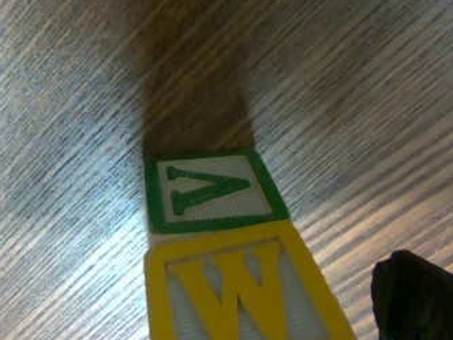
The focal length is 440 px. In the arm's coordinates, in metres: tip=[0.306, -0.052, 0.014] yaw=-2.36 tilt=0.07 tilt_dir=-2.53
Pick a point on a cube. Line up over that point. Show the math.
Cube: at (244, 306)
Going straight down, the gripper lands at: (163, 196)
Gap right in the image: about 0.011 m
Gap up in the image: about 0.013 m (measured parallel to the ground, though from here the point appears below the landing spot)
Image right, in the arm's axes = (cos(yaw), sin(yaw)) = (cos(-2.36), sin(-2.36)) = (-0.710, -0.704)
Image up, in the arm's axes = (-sin(yaw), cos(yaw)) = (0.704, -0.710)
Move = gap right * image right + gap up * image up = 0.011 * (-0.710, -0.704) + 0.013 * (0.704, -0.710) = (0.001, -0.017) m
Goal = tip + move = (0.306, -0.052) + (0.001, -0.017) = (0.307, -0.069) m
Distance to move = sqrt(0.001^2 + (-0.017)^2) = 0.017 m
Lined up already (within 0.02 m)? 0.017 < 0.02, so yes
